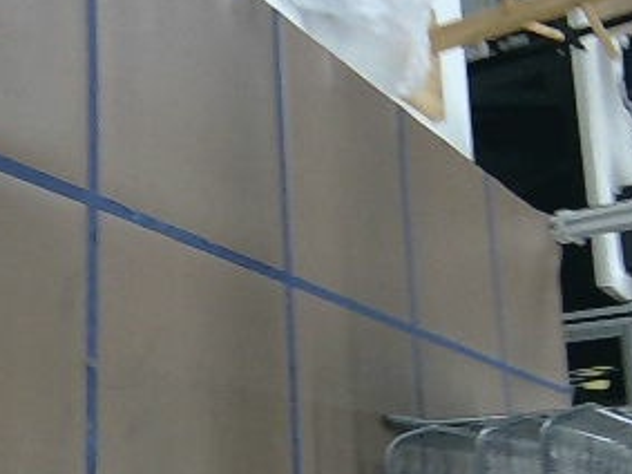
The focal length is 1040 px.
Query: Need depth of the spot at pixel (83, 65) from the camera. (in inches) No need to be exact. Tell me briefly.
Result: Close to 22 inches.
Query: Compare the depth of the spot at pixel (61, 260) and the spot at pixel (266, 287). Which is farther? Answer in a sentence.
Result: That's the spot at pixel (266, 287).
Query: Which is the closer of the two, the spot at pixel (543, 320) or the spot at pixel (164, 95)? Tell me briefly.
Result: Closer: the spot at pixel (164, 95)
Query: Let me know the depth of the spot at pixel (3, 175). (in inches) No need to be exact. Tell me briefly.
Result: Maybe 20 inches.
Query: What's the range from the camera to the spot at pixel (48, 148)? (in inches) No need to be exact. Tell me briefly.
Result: Around 21 inches.
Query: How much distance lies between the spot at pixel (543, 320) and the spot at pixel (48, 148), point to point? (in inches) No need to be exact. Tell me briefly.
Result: Somewhere around 21 inches.
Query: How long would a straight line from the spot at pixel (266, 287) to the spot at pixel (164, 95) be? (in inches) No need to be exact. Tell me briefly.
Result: Close to 5 inches.
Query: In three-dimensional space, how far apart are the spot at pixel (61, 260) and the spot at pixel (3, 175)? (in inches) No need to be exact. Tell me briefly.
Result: Just about 2 inches.
